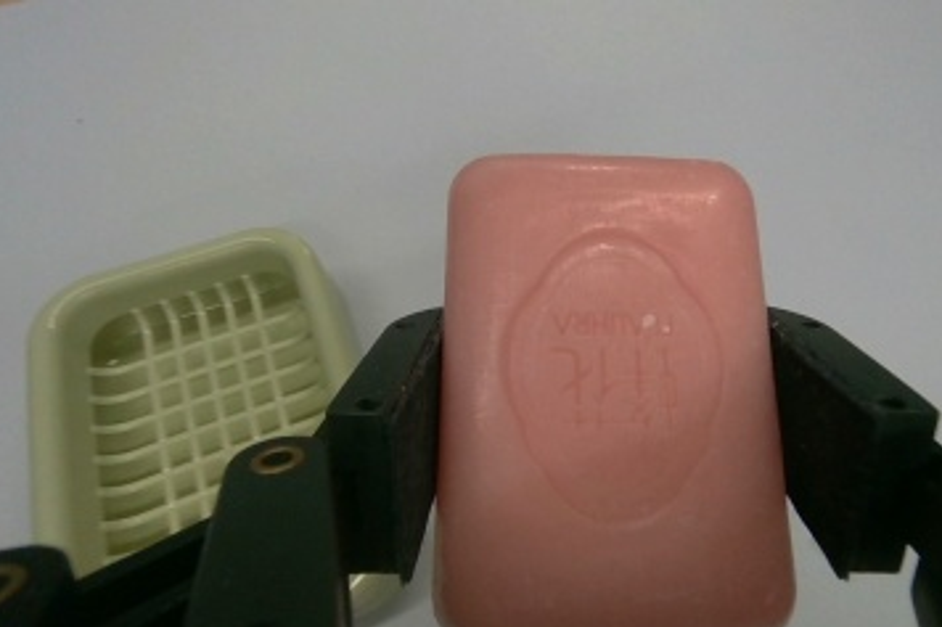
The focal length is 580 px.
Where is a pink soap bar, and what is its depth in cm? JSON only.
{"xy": [615, 535], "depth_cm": 7.7}
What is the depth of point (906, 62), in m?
0.285
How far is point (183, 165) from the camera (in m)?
0.238
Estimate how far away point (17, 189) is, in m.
0.229
